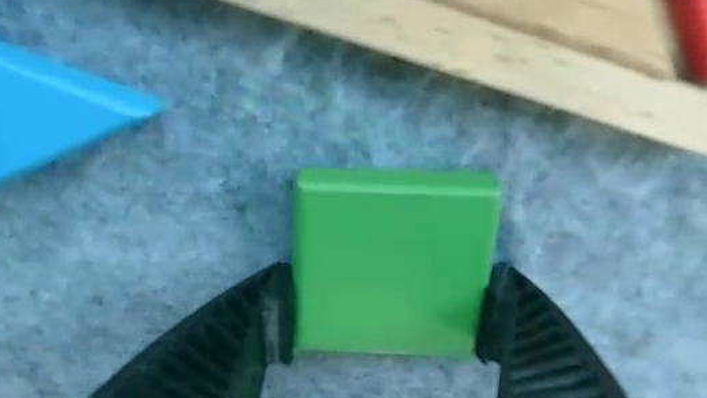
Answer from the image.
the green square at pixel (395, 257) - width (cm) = 3.4
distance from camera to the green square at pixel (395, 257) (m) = 0.105
